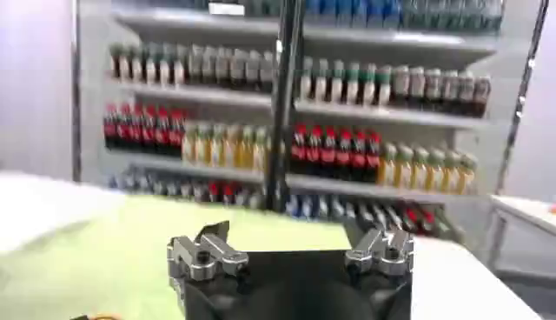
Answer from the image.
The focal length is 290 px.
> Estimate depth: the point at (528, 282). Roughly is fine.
2.0 m
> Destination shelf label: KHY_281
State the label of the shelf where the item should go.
KHY_281
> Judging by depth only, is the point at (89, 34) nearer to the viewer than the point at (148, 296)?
nope
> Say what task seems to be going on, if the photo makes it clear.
Unclear; the gripper holds nothing visible
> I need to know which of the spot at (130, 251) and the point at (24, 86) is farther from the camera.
the point at (24, 86)
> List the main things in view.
Shelves of bottled and canned drinks, a pale yellowish-green and white surface, and a black gripper with grey metal parts are in view.
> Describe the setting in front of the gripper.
A pale, yellowish-green and white surface lies in front of a tall lit display with shelves.
